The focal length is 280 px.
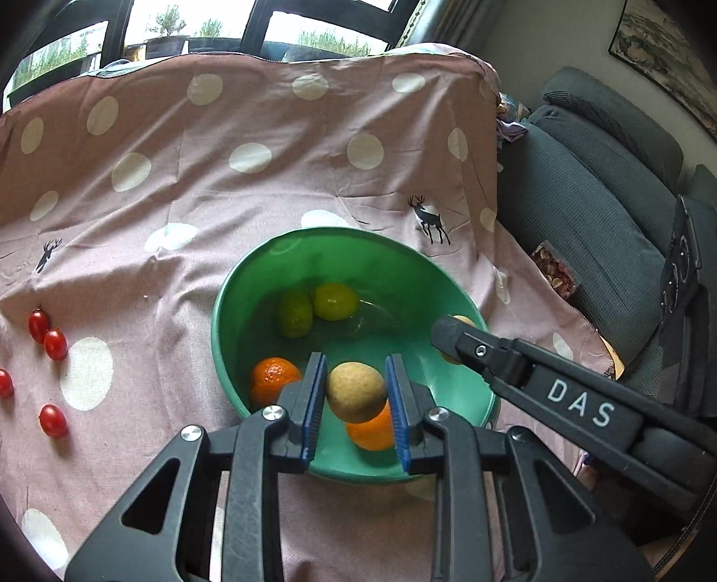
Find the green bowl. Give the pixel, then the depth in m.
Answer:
(251, 278), 0.193 m

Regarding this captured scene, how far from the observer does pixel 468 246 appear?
18.37 inches

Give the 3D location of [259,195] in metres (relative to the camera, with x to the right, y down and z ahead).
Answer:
(-0.141, -0.138, 0.355)

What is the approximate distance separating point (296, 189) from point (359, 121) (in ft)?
0.606

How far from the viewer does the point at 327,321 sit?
10.11 inches

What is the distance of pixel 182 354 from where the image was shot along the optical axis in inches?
6.56

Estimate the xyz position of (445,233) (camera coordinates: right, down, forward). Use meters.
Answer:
(0.152, -0.106, 0.461)

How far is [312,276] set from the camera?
25.6 cm

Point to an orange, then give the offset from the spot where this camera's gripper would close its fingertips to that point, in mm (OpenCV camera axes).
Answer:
[372, 432], offset (9, 59, 38)

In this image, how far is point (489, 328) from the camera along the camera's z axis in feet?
1.156

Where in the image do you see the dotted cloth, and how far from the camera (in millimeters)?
(179,188), 300 millimeters

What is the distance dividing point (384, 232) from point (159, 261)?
0.996 feet

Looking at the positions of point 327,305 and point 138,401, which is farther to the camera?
point 327,305

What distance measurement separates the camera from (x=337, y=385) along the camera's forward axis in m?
0.106

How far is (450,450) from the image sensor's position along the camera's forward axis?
0.200 feet

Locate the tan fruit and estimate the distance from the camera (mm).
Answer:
(356, 391), 103 mm

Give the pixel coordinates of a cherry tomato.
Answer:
[5,384]

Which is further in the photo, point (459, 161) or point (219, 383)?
point (459, 161)

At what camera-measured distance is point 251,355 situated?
7.84 inches

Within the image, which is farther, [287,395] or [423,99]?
[423,99]

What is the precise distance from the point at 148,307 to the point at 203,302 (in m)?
0.063

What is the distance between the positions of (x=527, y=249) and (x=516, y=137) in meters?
0.347
